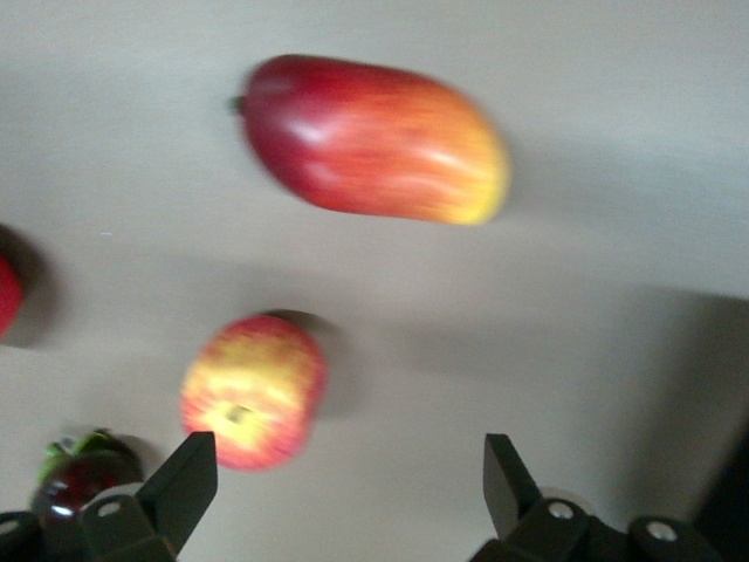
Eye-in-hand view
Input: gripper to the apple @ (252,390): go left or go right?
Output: Left
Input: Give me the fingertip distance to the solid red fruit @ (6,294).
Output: About 8.6 inches
